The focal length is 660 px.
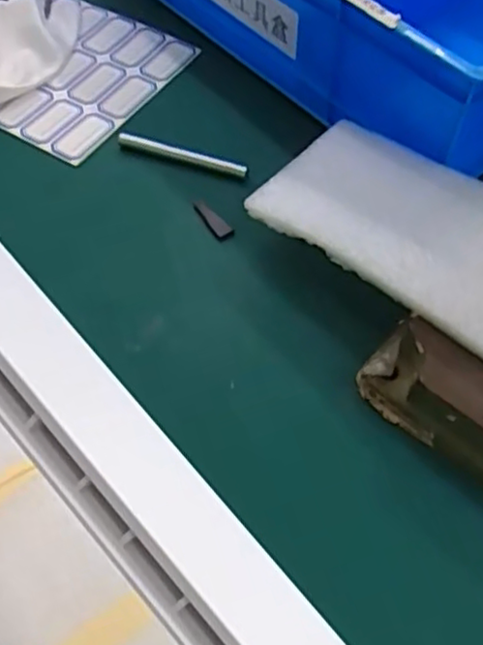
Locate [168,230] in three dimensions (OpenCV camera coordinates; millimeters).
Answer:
(-40, -50, 364)

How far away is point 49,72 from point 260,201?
0.19m

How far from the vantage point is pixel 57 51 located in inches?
16.88

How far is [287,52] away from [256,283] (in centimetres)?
14.5

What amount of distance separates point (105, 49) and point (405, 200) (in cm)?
24.2

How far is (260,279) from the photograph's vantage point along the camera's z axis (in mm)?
344

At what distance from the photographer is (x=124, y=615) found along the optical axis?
0.700 feet

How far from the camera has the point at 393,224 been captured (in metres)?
0.31

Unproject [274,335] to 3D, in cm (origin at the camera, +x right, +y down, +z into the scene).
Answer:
(1.6, 0.7, 32.6)

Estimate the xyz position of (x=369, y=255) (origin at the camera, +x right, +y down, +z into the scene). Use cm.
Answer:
(5.8, -3.0, 30.2)

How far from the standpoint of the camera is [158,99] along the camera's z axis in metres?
0.42

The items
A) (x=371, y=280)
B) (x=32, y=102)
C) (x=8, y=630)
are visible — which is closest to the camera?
(x=8, y=630)

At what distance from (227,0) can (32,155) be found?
15.1 centimetres

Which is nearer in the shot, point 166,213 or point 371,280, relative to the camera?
point 371,280

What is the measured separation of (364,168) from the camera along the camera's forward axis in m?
0.34

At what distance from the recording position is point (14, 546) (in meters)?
0.23

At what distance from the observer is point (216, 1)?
421 millimetres

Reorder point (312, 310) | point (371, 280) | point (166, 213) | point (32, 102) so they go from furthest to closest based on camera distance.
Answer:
point (32, 102), point (166, 213), point (312, 310), point (371, 280)

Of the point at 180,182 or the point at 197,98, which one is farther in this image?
the point at 197,98

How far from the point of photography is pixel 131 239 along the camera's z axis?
364 mm

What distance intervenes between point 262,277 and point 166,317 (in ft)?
0.18

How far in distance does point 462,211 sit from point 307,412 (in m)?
0.12

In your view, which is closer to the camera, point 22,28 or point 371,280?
point 371,280
